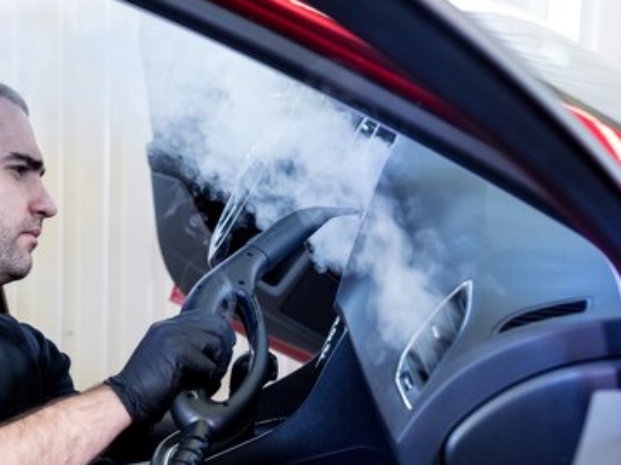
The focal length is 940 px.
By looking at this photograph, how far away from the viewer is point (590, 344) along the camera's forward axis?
0.87 meters

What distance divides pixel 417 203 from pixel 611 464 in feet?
1.56

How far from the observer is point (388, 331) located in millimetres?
1147

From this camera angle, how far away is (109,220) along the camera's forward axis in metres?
2.74

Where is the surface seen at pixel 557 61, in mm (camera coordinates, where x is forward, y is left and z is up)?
(1138, -301, 208)

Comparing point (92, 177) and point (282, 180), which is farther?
point (92, 177)

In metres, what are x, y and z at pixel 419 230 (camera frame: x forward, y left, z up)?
(1.12, -0.13, 0.00)

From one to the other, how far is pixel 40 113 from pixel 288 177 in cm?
120

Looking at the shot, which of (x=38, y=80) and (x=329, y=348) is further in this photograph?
(x=38, y=80)

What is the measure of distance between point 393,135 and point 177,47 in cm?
77

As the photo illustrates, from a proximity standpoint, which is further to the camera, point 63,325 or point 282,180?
point 63,325

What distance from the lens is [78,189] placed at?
2733 mm

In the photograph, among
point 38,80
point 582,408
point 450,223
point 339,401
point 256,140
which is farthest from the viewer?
point 38,80

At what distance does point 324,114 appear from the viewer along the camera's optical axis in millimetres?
1712

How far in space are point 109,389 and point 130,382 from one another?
0.04 m

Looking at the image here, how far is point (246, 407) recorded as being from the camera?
127 cm

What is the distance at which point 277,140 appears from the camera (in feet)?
5.92

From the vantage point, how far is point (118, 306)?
2.82m

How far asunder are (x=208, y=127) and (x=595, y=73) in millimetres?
1074

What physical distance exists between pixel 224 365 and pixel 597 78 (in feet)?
2.07

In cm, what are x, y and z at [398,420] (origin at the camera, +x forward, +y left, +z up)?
(106, -10, -21)

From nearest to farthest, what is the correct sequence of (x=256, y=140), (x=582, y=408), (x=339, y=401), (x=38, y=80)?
(x=582, y=408) < (x=339, y=401) < (x=256, y=140) < (x=38, y=80)

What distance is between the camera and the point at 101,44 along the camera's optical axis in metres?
2.67
